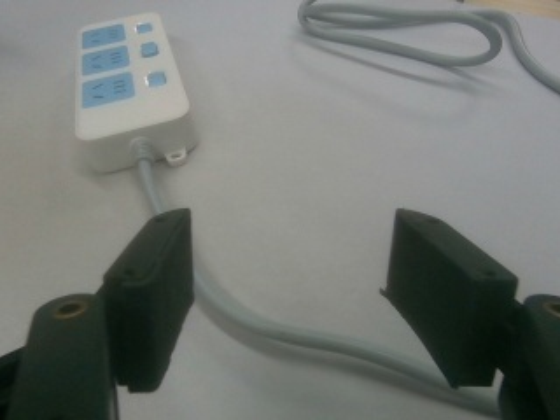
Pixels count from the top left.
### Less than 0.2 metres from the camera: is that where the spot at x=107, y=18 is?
No

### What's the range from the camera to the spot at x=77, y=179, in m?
Approx. 0.236 metres

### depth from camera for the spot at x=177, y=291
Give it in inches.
Approx. 3.3 inches

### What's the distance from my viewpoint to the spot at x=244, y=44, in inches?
Approx. 13.3 inches

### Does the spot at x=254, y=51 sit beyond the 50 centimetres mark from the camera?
No

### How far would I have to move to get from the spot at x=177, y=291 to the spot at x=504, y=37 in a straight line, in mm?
Approx. 361 millimetres

